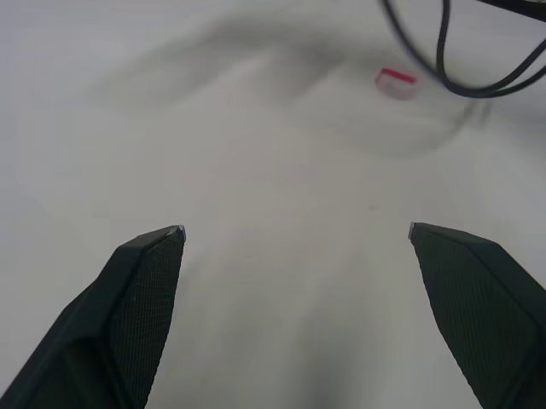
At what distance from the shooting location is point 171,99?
10.14 inches

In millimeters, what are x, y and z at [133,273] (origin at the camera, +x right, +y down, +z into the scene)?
(-29, 14, 69)

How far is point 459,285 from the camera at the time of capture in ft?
0.256

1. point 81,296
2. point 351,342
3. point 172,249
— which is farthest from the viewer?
point 351,342

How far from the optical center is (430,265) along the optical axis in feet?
0.301

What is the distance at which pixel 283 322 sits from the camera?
0.129 metres

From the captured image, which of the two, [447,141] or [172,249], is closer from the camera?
[172,249]

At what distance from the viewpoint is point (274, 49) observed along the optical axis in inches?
12.77

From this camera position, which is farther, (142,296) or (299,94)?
(299,94)

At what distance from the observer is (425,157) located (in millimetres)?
252

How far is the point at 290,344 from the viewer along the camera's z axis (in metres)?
0.125

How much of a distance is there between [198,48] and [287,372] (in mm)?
294

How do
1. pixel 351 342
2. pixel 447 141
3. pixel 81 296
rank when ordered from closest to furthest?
1. pixel 81 296
2. pixel 351 342
3. pixel 447 141

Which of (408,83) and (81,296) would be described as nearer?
(81,296)

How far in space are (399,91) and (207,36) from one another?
0.193m

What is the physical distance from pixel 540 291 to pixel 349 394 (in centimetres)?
8.3

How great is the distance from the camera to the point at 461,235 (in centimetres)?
8.3

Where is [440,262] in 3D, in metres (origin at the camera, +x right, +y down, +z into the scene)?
(0.043, 0.015, 0.086)

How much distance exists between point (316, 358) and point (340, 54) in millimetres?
299

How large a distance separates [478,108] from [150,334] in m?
0.335

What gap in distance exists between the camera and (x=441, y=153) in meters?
0.259

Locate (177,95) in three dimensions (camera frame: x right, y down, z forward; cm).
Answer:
(-7.5, -8.6, 26.2)
